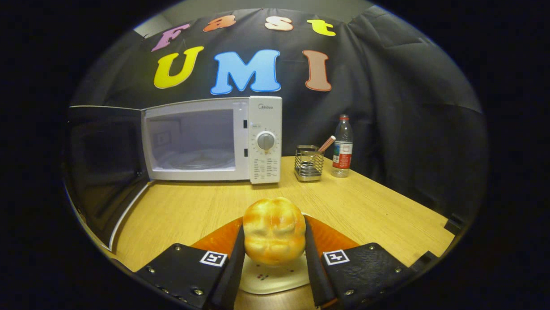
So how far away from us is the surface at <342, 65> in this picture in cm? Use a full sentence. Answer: From where the picture was taken, the surface at <342, 65> is about 61.5 centimeters away.
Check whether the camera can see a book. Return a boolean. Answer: false
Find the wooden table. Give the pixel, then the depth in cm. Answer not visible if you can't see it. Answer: <366, 208>, 25.7 centimeters
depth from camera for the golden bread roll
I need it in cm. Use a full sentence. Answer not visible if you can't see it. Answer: The range from the camera to the golden bread roll is 10.2 centimeters.
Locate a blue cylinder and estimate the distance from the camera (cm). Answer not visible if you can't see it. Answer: not visible
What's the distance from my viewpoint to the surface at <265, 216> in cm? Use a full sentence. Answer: The surface at <265, 216> sits 11.4 centimeters from the camera.
